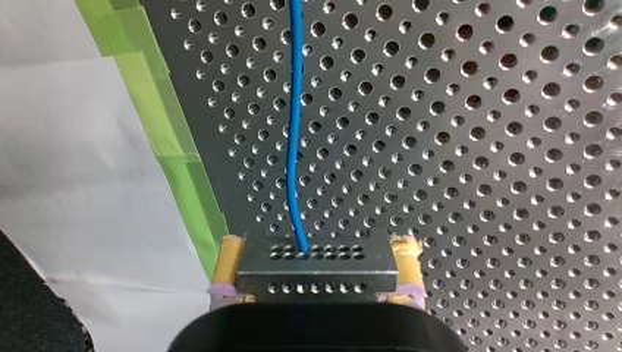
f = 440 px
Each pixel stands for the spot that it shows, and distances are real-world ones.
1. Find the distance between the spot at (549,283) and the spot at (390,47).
The distance is about 197 mm.
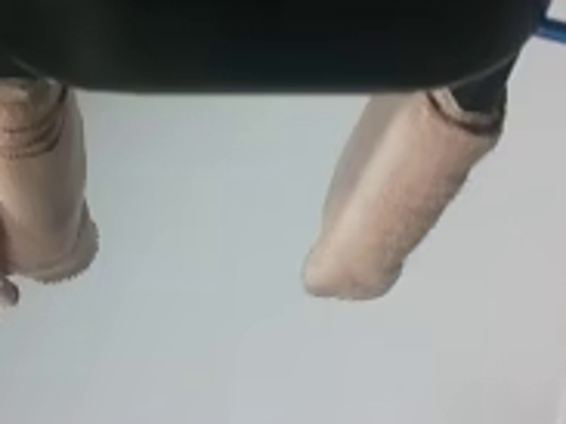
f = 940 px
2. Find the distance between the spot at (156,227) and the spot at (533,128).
The distance is about 154 mm.
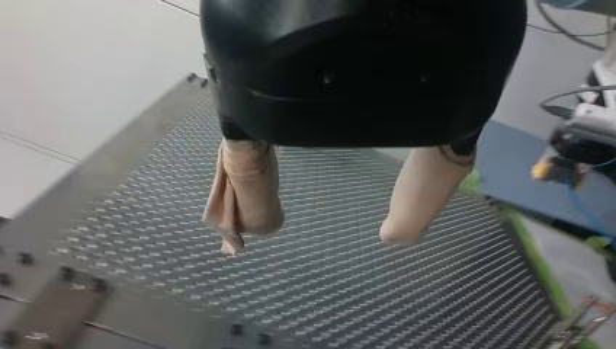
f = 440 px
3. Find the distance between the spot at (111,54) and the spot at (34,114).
The distance is about 378 mm.
